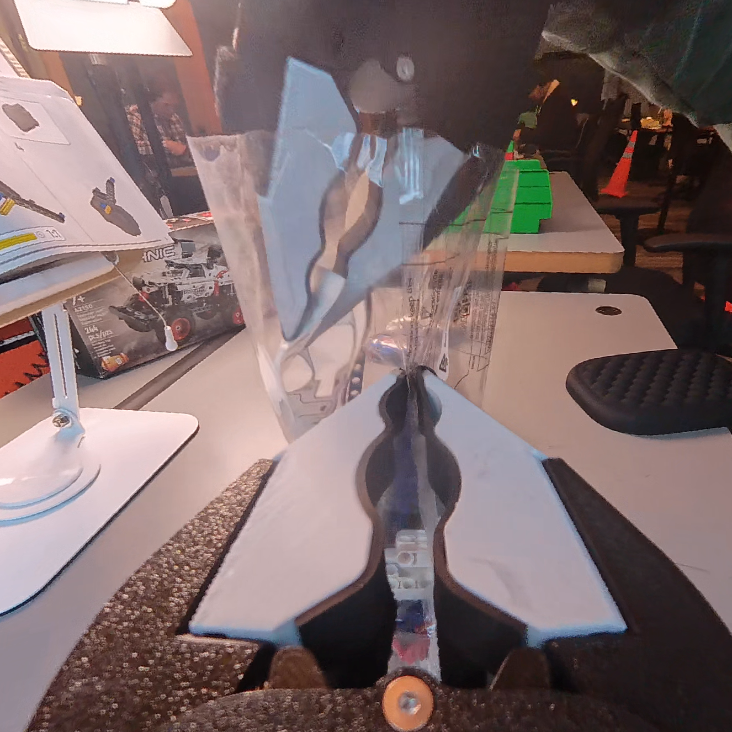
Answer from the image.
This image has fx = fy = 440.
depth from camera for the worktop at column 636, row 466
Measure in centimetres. 33.1 centimetres
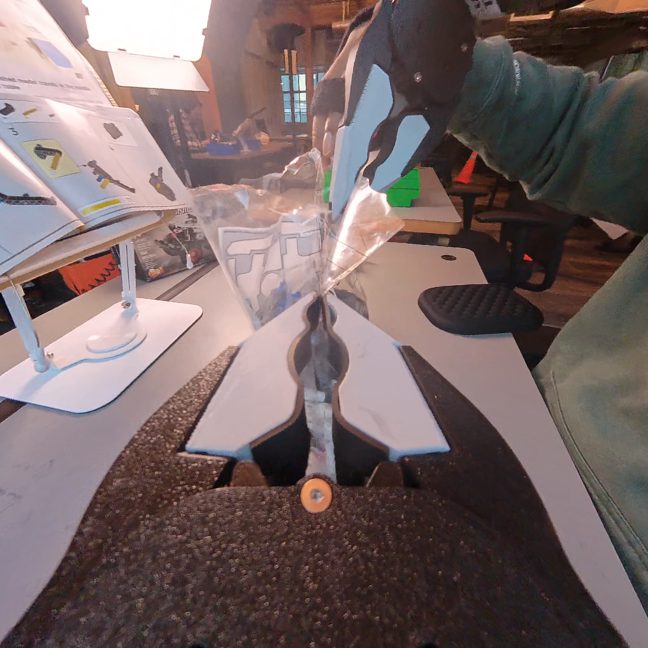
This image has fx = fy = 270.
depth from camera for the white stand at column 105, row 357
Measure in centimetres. 36.8 centimetres
